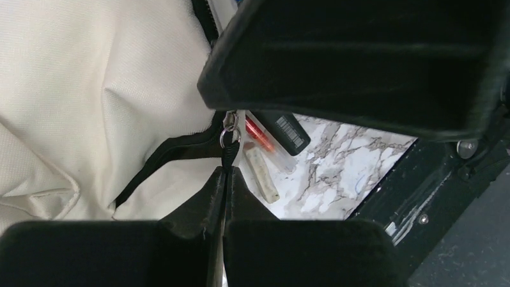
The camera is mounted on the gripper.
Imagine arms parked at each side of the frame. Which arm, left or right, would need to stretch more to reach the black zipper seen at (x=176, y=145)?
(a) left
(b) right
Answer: b
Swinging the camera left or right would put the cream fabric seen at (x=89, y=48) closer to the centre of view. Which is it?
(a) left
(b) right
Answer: a
